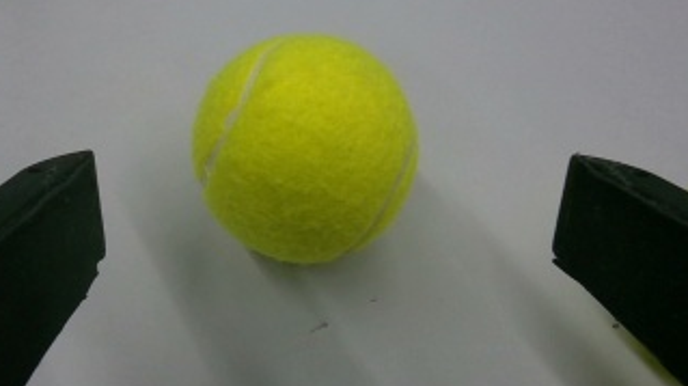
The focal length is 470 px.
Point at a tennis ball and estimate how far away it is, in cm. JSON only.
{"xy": [307, 145], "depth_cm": 11.0}
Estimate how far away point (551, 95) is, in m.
0.208
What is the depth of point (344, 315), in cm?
14.7
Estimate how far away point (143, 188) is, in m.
0.166
